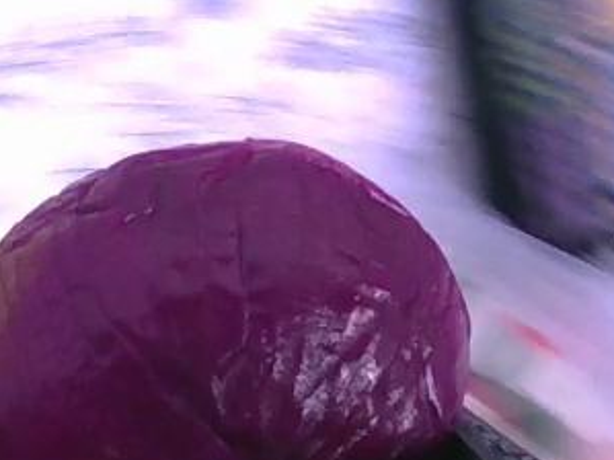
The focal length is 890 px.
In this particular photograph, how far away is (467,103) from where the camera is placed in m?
0.507

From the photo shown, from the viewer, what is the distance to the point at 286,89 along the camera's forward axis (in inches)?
17.57

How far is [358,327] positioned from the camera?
10.4cm

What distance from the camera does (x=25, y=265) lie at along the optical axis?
107 millimetres

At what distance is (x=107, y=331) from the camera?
0.099 metres

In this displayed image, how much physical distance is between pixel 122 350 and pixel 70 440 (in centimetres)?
1.3

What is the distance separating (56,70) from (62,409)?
30.5 centimetres

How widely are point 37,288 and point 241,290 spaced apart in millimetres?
26

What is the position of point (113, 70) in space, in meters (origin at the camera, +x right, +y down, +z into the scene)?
(-0.087, -0.071, 0.395)

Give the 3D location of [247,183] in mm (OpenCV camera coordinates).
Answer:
(-8, -6, 109)

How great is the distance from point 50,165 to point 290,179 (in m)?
0.284

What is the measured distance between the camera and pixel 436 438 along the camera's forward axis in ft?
0.382

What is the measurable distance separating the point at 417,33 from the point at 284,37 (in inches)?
3.44

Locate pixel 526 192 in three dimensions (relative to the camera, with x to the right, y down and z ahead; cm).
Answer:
(11.5, -1.9, 48.7)

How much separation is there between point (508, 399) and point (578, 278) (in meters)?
0.093

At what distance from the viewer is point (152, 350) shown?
3.82 inches

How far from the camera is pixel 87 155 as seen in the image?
0.383 metres

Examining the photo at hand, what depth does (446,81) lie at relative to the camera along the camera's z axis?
507 millimetres
